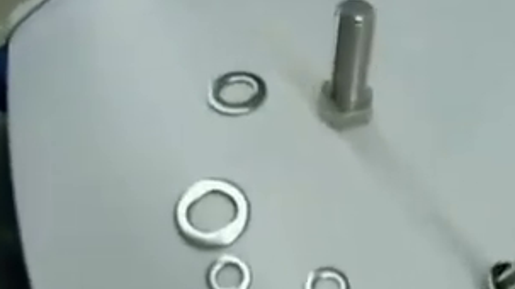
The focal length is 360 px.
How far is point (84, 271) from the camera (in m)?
0.163
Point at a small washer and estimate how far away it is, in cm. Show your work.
Pixel: (228, 276)
Opposite edges: (208, 277), (250, 277)
Apparent span = 250 - 208 = 42 px
True span ≈ 1.8 cm
Depth = focal length · true span / apparent span = 360 · 1.8 / 42 = 15.4 cm
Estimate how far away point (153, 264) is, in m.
0.160
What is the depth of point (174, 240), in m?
0.166
